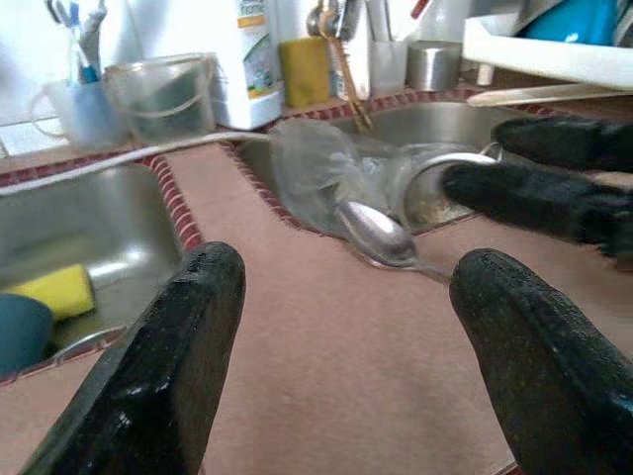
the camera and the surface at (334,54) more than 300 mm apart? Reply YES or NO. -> YES
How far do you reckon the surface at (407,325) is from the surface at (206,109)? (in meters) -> approximately 0.378 m
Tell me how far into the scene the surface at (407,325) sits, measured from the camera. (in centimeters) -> approximately 21.4 cm
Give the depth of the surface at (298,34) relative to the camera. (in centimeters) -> approximately 58.9 cm
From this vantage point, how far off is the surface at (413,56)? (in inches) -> approximately 25.2 in
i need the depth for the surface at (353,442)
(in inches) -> approximately 6.4 in
